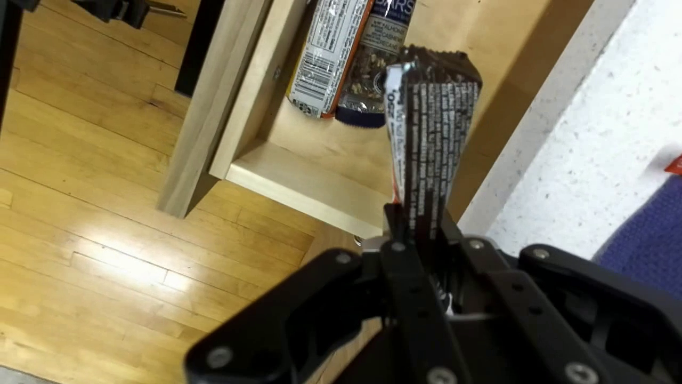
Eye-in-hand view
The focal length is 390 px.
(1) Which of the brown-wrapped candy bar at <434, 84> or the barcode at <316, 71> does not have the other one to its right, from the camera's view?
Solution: The brown-wrapped candy bar.
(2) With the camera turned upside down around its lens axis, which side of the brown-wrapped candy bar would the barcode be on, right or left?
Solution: Right.
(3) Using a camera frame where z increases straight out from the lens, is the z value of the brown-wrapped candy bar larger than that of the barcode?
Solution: No.
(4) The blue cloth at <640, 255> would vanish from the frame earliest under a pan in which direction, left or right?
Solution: Left.
